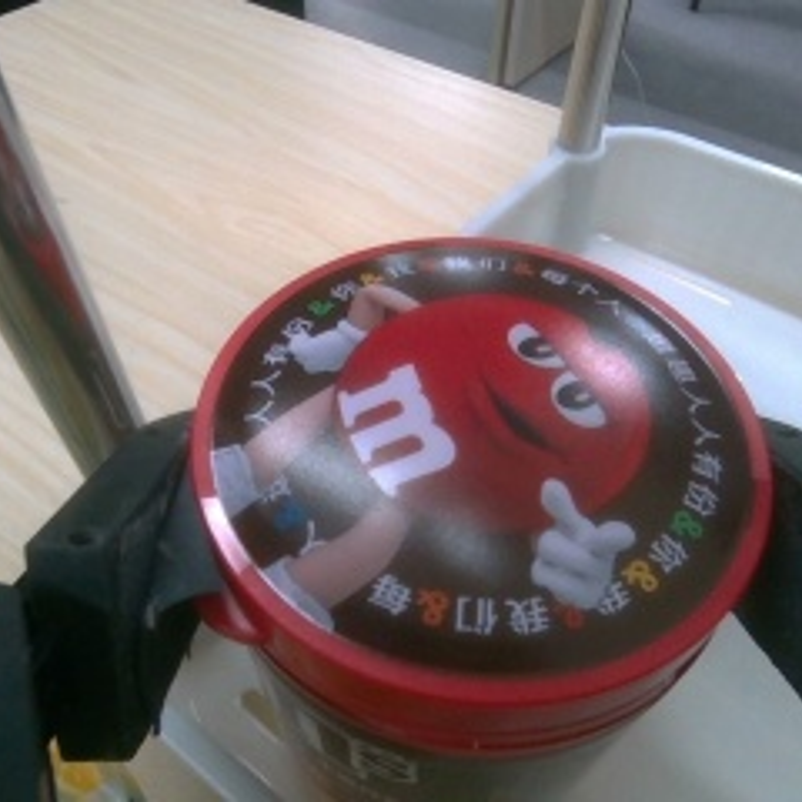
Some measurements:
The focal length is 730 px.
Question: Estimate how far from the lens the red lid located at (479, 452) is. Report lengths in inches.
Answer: About 3.1 in.

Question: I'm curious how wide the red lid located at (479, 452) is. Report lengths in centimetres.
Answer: About 6.0 cm.

